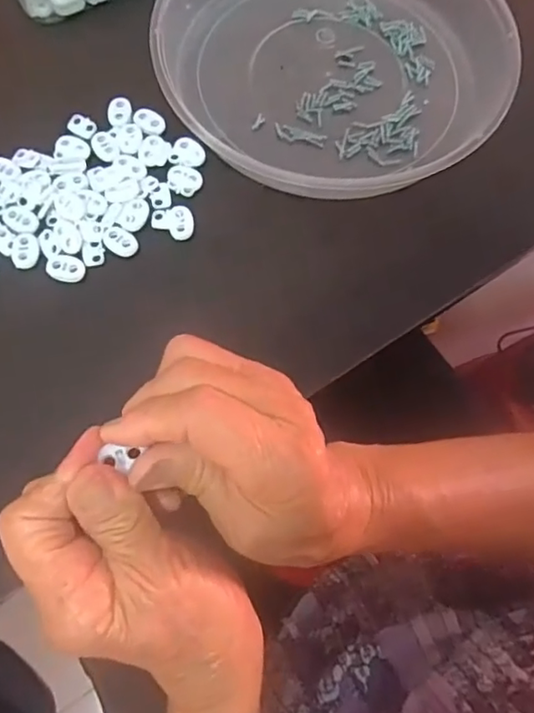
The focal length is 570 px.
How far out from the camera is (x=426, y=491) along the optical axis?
10.53 inches

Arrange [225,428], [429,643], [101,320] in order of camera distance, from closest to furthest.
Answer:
[225,428]
[429,643]
[101,320]

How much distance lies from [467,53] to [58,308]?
33.5 centimetres

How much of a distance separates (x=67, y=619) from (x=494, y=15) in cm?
43.7

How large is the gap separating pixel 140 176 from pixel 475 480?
0.262 m

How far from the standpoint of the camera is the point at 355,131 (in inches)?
15.08

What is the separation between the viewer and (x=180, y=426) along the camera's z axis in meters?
0.207

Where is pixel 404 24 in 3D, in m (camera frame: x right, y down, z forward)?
(0.102, -0.246, 0.417)

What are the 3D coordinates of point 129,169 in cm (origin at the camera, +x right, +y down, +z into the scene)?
(-8.8, -11.9, 35.9)

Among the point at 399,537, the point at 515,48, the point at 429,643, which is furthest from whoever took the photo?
the point at 515,48

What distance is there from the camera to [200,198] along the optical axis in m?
0.359

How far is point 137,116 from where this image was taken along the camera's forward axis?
373 mm

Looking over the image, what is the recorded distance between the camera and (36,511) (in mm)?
209

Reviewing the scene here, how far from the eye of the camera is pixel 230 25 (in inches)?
16.08

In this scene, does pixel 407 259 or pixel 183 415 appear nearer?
pixel 183 415

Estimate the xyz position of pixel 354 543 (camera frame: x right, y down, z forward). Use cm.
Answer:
(3.8, 8.0, 25.0)

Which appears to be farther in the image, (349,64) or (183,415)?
(349,64)

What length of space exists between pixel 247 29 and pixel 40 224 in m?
0.211

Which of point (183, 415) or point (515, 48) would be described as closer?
point (183, 415)

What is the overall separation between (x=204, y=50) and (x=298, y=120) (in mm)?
88

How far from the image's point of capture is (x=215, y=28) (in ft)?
1.333

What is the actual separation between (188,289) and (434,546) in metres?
0.197

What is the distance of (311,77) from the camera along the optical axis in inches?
15.64
